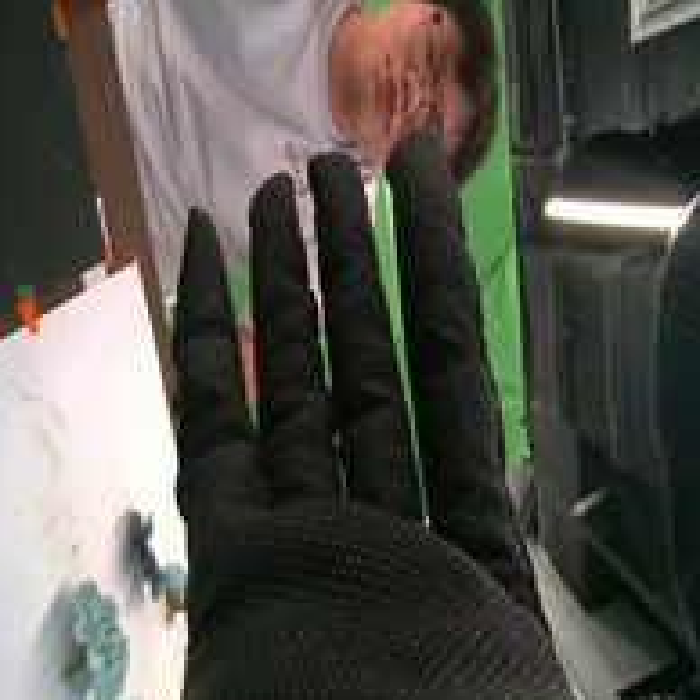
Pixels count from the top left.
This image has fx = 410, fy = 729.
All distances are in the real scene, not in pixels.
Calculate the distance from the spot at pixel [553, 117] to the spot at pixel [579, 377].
Estimated: 81 centimetres.

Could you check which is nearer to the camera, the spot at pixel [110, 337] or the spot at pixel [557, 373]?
The spot at pixel [110, 337] is nearer.

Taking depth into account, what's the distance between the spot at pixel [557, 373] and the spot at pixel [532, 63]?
Just about 101 centimetres.

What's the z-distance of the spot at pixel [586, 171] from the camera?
Maybe 209 centimetres.

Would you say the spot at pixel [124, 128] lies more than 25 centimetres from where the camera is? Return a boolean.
True

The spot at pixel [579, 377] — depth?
It's about 230 centimetres away.

